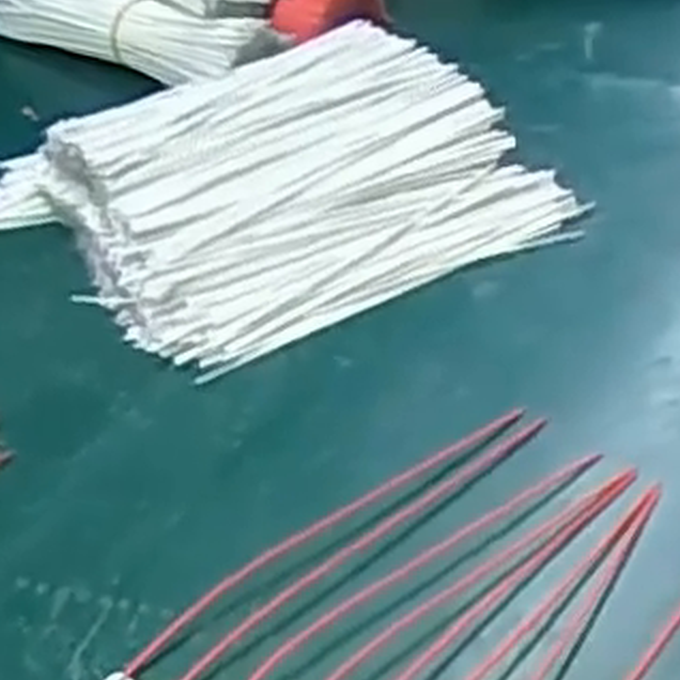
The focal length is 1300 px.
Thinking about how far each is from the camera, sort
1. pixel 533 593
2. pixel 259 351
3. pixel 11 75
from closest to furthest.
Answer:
pixel 533 593, pixel 259 351, pixel 11 75

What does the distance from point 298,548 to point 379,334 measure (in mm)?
98

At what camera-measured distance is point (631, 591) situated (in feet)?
1.11

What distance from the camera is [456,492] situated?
36.7 cm

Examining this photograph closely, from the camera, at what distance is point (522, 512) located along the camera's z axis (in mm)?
360

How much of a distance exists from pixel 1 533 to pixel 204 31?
0.25m

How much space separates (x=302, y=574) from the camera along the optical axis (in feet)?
1.14

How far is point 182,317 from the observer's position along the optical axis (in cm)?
43.3

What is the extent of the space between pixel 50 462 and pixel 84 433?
0.01m

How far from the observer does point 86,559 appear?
0.36 meters

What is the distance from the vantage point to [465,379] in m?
0.40

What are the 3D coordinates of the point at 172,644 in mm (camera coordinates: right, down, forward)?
(-44, 79, 335)

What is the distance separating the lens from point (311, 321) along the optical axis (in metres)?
0.43

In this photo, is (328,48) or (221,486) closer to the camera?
(221,486)

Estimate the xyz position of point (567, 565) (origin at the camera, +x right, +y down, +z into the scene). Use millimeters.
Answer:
(61, 60, 345)

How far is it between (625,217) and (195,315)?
0.16m

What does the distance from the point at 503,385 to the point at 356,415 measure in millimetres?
46

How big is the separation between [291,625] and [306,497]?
48mm

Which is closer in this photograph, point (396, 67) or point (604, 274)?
point (604, 274)

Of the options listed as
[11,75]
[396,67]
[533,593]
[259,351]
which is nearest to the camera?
[533,593]

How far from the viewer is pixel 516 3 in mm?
600

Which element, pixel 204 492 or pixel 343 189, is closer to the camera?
pixel 204 492

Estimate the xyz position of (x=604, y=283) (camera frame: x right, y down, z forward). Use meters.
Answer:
(0.089, -0.019, 0.438)
